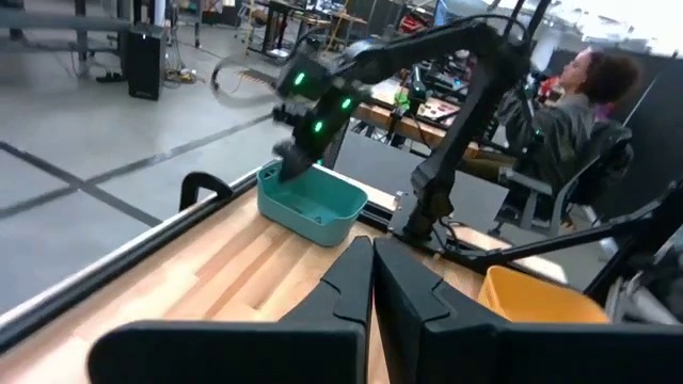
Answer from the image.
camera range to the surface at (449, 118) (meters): 1.87
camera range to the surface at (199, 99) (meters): 3.60
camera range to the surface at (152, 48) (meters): 3.04
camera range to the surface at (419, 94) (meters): 1.79
